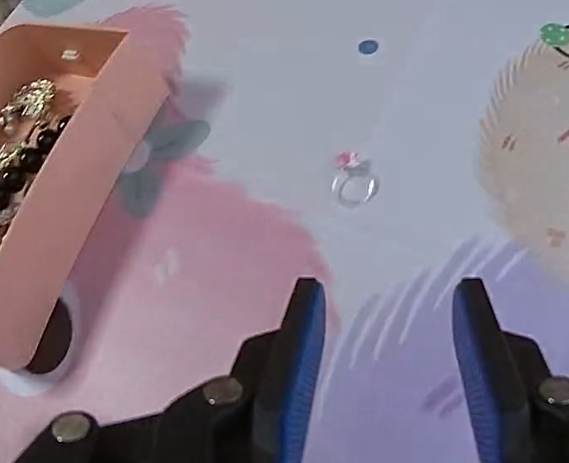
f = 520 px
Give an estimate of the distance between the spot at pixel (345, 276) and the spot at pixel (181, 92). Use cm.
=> My estimate is 14.2 centimetres.
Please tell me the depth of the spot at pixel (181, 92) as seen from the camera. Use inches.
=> 10.8 inches.
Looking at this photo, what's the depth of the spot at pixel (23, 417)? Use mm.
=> About 220 millimetres from the camera.
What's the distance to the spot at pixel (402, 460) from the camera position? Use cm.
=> I'd estimate 17.1 centimetres.
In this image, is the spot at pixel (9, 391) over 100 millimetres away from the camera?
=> yes
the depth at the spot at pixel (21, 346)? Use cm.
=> Depth: 22.3 centimetres.
